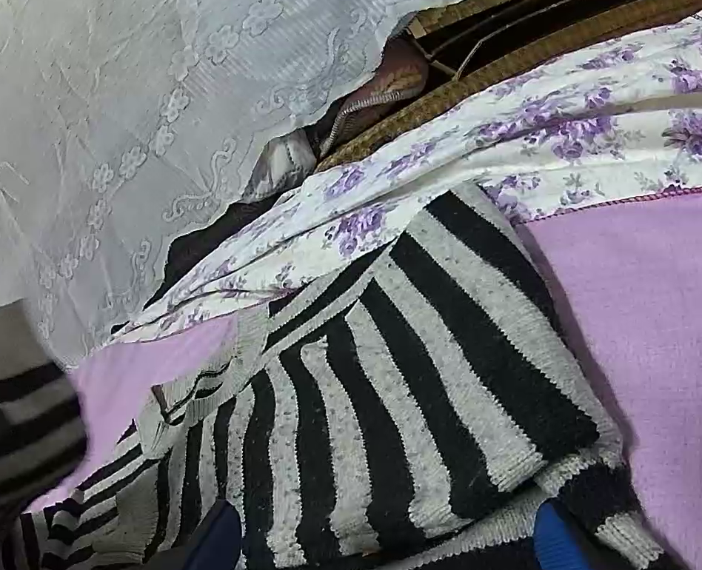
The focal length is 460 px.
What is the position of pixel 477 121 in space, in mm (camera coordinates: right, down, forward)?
(84, -118, 297)

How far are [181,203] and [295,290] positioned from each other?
0.40 metres

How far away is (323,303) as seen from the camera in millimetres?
276

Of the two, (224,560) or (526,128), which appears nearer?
(224,560)

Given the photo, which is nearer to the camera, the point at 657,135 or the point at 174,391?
the point at 657,135

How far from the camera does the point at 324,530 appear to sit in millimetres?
133

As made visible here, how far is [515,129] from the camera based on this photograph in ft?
0.79

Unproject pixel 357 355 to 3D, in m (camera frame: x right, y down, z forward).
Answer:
(0.003, 0.032, 0.204)

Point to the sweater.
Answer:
[387, 401]

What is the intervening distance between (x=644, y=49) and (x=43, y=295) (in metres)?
0.91

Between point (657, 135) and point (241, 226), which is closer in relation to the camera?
point (657, 135)

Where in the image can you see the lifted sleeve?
[17,431]

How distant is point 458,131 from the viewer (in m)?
0.30

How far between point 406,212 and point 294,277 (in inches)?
3.93

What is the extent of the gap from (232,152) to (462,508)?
0.55 m

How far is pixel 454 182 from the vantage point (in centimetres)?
27.2

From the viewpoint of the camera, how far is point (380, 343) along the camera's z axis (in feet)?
0.65

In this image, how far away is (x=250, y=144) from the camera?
0.56m

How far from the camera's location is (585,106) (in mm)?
211
